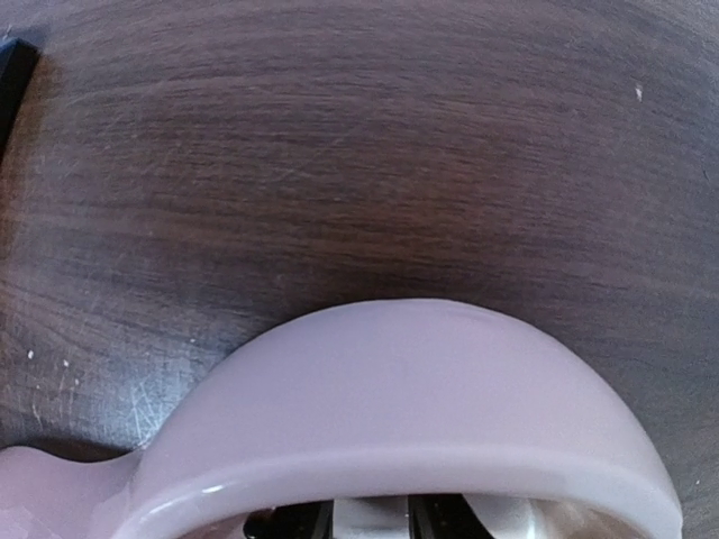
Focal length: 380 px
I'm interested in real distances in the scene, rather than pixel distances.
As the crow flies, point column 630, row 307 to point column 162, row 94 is 15.3 cm.
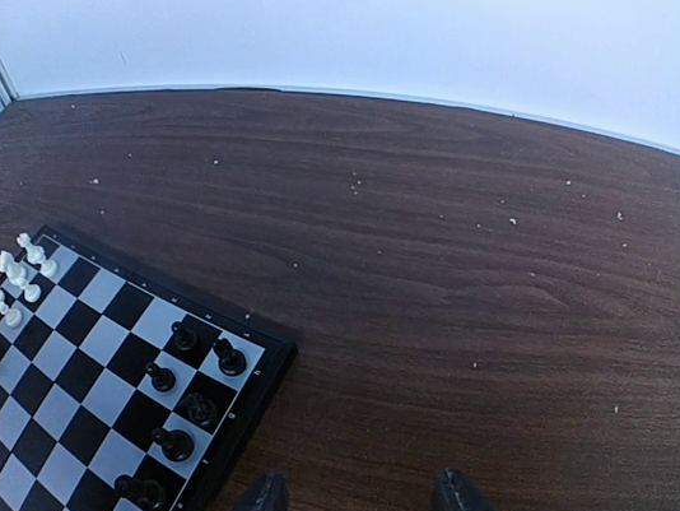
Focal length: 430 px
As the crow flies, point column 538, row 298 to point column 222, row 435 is 23.6 cm.
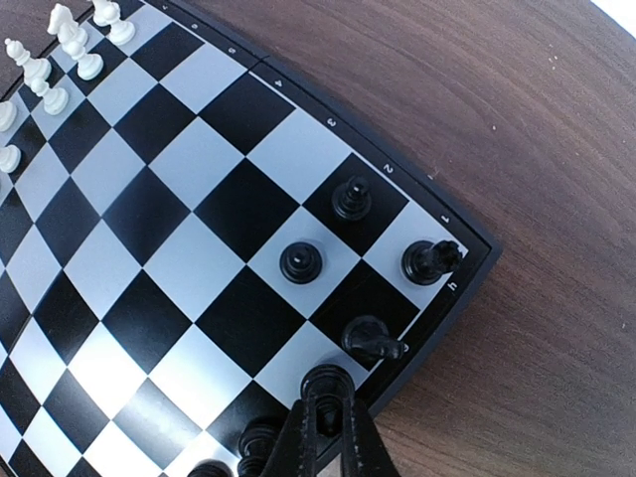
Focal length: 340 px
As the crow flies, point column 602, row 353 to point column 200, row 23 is 29.7 cm.
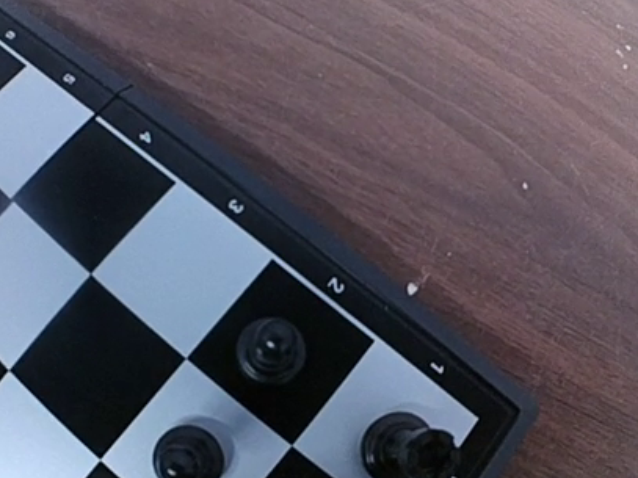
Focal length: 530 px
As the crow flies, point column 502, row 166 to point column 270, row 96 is 7.7 cm.
